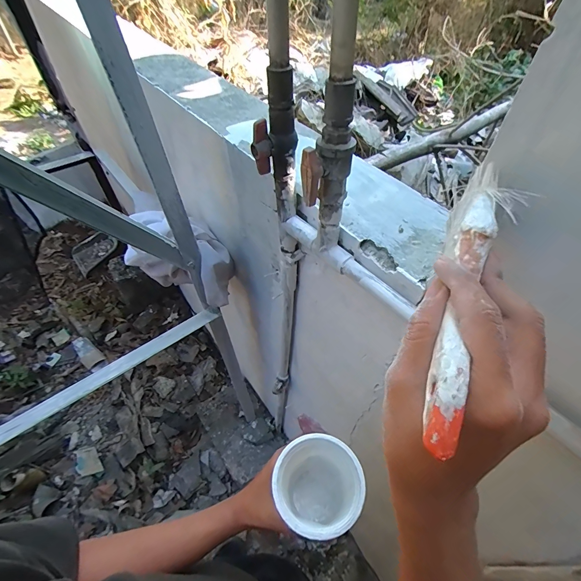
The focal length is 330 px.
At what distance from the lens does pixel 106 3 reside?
0.419m

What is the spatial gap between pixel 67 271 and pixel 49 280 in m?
0.134

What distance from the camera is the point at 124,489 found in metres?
1.447

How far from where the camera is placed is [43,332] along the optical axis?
2037mm

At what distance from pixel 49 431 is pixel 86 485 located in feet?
1.196

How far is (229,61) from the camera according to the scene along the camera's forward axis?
1493mm

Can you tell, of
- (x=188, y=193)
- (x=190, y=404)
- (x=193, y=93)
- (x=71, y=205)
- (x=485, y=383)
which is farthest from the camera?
(x=190, y=404)

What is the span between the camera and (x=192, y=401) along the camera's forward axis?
1663 mm

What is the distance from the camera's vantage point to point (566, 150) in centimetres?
22.1

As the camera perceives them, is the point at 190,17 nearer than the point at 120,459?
No

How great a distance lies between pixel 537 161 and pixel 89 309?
2425 mm

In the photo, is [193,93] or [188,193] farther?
[188,193]

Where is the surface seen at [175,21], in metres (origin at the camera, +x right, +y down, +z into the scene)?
(-0.639, -1.494, 1.833)

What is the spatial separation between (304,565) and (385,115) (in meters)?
2.308

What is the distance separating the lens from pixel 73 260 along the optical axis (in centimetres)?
249.7

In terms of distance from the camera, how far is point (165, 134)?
0.926 meters

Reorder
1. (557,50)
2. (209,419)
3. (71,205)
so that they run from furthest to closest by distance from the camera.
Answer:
1. (209,419)
2. (71,205)
3. (557,50)

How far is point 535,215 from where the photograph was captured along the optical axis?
0.247 meters

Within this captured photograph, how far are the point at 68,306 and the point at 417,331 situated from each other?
100.42 inches

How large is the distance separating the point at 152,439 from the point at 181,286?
2.775ft

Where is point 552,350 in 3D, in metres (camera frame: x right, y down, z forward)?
(0.207, 0.047, 0.261)

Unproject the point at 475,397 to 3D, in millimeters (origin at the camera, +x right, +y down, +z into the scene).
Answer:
(86, 50, 153)
